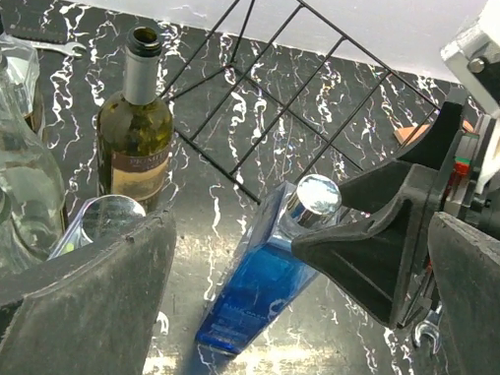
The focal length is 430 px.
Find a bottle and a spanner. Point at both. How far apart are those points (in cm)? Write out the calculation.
Bottle: at (133, 125), depth ≈ 40.7 cm
Spanner: at (426, 329), depth ≈ 62.5 cm
Gap in the image plane ≈ 44.2 cm
Depth gap = 62.5 − 40.7 = 21.8 cm
Distance = √(gap in the image plane² + depth gap²) = √(44.2² + 21.8²) = 49.3 cm
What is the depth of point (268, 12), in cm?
83.3
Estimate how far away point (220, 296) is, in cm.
39.9
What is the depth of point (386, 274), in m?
0.231
